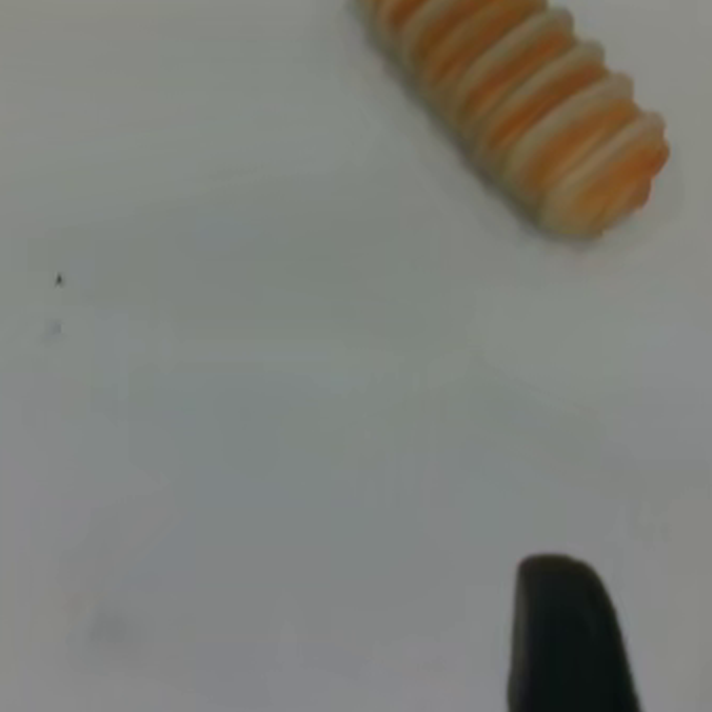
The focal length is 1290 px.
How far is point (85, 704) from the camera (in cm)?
42.7
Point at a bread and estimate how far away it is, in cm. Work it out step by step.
Pixel: (552, 127)
Opposite edges: (451, 127), (570, 16)
Apparent span = sqrt((570 - 451)^2 + (127 - 16)^2) = 163 px
Real span ≈ 6.1 cm
Distance from the camera = focal length * real span / apparent span = 1290 * 6.1 / 163 = 48.3 cm
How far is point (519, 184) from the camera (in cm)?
48.2
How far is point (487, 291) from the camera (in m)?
0.489
